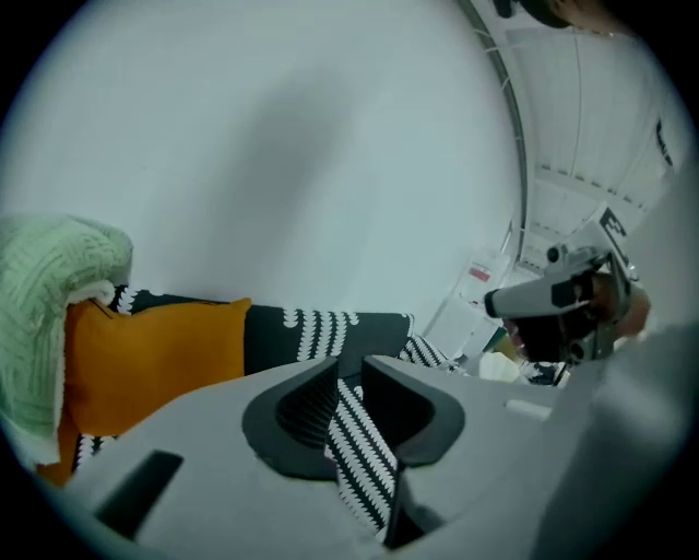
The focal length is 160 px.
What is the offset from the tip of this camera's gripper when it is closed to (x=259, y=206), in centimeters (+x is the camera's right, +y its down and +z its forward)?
(-23.1, -22.9, 25.1)

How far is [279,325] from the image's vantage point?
471mm

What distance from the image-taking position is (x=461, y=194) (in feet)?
2.58

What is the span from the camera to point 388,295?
792mm

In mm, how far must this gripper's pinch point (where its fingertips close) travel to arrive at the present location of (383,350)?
797

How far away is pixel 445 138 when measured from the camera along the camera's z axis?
1.821 feet

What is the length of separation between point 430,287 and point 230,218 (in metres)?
1.07

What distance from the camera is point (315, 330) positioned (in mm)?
546

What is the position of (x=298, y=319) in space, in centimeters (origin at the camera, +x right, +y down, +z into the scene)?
(-16.5, 13.9, 51.5)

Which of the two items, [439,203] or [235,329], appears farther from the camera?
[439,203]

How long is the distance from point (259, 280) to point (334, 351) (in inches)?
15.04

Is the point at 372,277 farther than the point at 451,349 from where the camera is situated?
No

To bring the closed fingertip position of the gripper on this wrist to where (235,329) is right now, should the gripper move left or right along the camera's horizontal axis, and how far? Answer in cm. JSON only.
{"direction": "left", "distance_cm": 26.3}

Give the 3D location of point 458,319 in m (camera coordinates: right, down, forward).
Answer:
(0.873, 0.343, 1.167)

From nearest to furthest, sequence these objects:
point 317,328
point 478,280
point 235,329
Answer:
point 235,329 < point 317,328 < point 478,280

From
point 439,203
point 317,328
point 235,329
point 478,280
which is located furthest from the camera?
point 478,280

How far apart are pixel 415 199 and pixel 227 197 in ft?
2.14

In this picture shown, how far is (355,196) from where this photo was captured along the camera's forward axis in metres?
0.49

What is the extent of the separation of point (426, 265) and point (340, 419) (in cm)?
82.9

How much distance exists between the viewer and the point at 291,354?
1.635 ft

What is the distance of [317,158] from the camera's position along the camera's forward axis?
1.241ft

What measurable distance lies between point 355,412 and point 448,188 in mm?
1092

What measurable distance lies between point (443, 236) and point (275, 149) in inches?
35.28

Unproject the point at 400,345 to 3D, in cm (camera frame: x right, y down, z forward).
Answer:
(29.7, 39.8, 90.5)

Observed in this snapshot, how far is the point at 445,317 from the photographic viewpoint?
1245 millimetres

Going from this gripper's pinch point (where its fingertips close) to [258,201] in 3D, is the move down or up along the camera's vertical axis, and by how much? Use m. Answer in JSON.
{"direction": "up", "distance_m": 0.239}

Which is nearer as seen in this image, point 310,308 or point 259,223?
point 259,223
